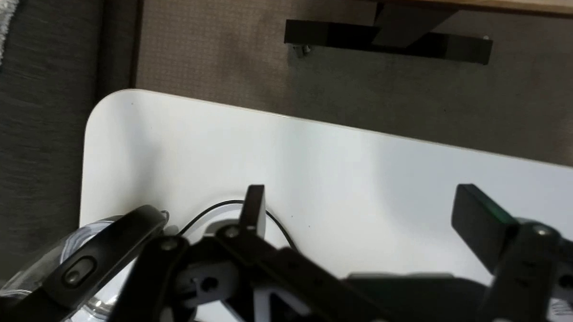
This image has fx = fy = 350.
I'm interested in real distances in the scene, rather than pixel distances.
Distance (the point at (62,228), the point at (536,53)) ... 156.4 cm
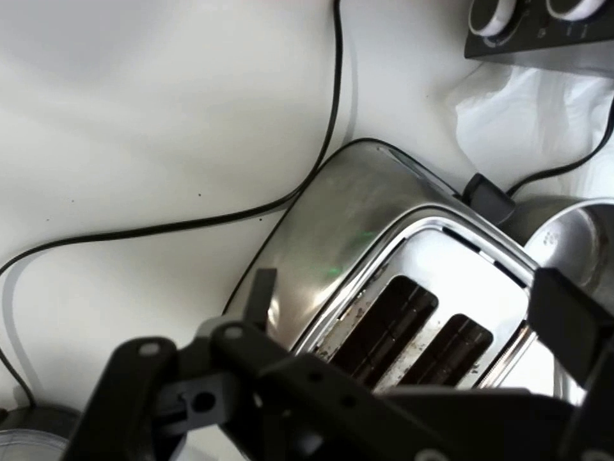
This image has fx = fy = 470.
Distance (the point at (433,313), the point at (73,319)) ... 34.8 cm
